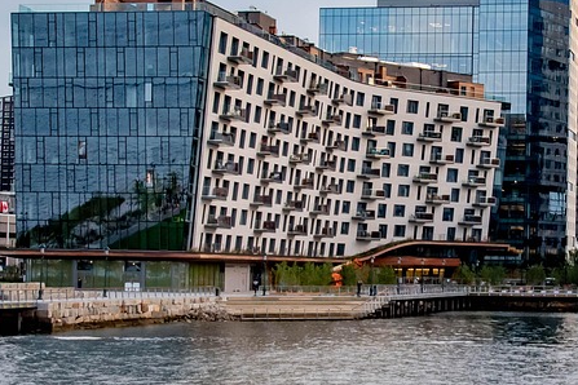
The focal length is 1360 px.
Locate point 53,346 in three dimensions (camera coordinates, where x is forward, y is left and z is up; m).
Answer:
(79.26, 13.66, -8.96)

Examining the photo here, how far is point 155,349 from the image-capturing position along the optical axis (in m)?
79.2

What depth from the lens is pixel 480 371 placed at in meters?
72.5

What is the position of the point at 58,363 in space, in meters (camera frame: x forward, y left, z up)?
(70.06, 11.80, -8.78)

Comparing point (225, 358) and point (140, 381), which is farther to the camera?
point (225, 358)

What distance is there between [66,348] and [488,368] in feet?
78.8

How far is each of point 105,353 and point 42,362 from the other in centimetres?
627

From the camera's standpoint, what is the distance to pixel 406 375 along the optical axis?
69367mm

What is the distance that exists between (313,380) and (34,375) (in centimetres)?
1333

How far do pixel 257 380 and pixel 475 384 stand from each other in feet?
34.8

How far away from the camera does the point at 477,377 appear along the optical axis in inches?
2726

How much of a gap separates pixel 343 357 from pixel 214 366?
33.8 feet

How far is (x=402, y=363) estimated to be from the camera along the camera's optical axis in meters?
75.5

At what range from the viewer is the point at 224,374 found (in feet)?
221

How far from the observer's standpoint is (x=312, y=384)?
64.4 m

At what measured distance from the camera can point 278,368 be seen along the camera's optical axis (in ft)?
231

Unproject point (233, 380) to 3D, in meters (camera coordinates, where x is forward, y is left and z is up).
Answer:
(64.83, 2.64, -8.93)

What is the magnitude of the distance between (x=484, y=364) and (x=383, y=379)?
429 inches

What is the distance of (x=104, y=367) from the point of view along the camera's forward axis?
226 feet
